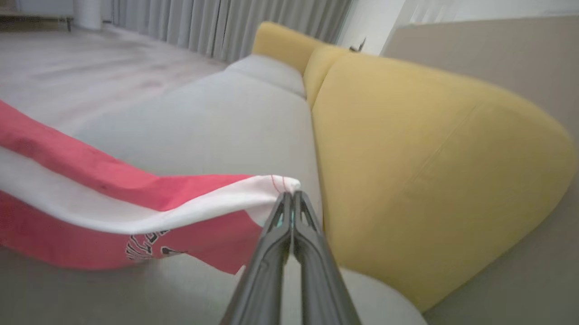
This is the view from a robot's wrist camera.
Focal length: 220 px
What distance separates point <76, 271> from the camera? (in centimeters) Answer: ~20.5cm
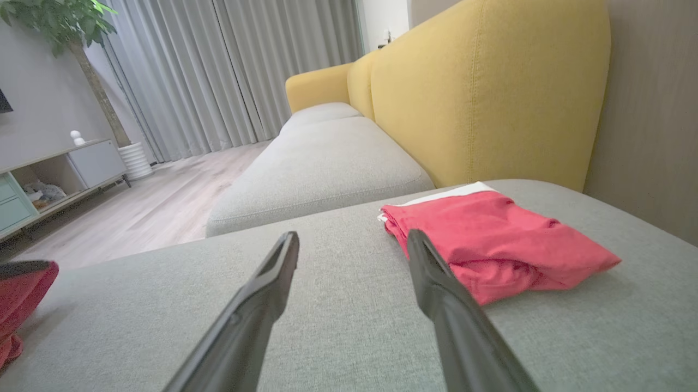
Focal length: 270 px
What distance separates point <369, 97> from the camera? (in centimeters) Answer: ~155.0cm
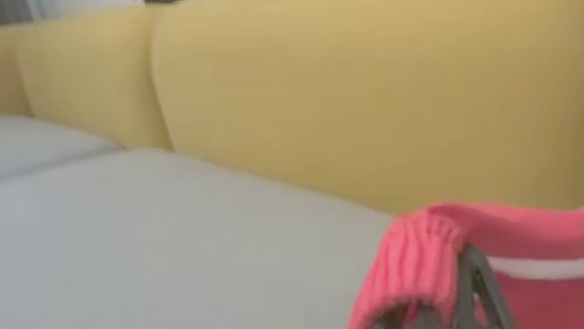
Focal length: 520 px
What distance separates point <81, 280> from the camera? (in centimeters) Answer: ~65.8cm
